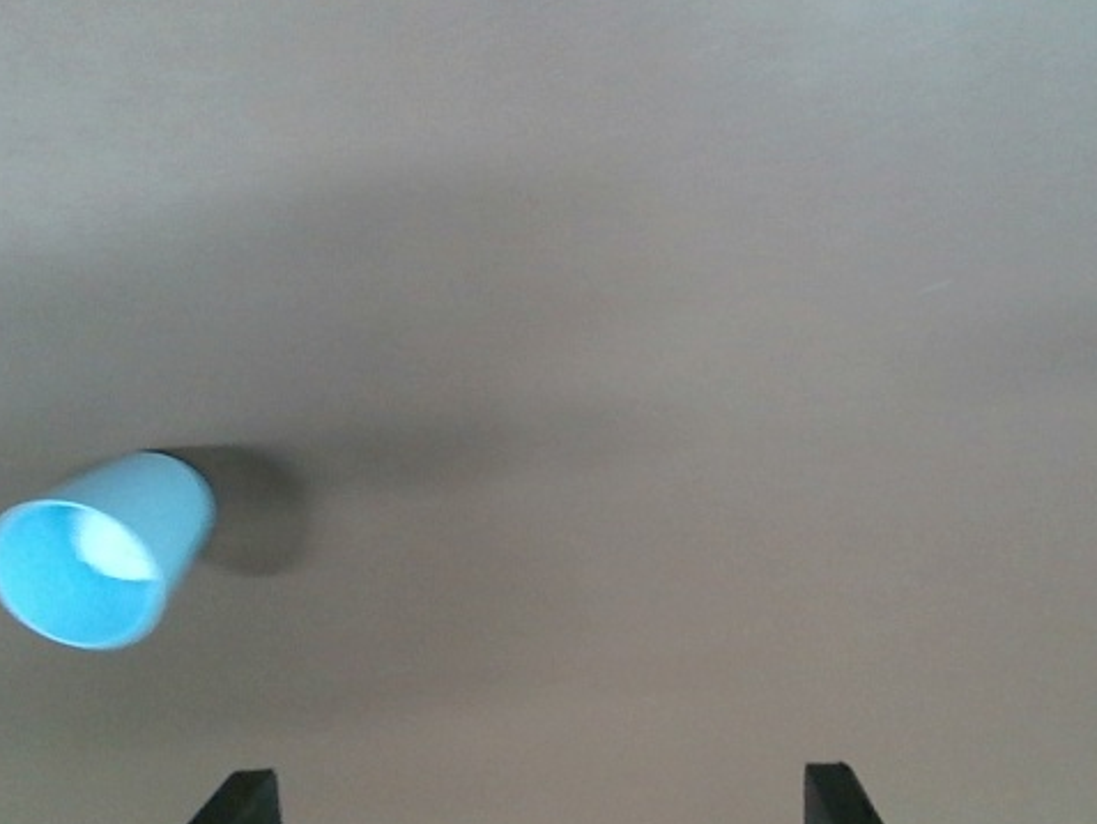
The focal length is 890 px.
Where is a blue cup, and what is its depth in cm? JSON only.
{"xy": [86, 562], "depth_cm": 43.3}
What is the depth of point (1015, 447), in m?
0.451
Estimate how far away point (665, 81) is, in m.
0.389
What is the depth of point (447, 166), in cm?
40.4
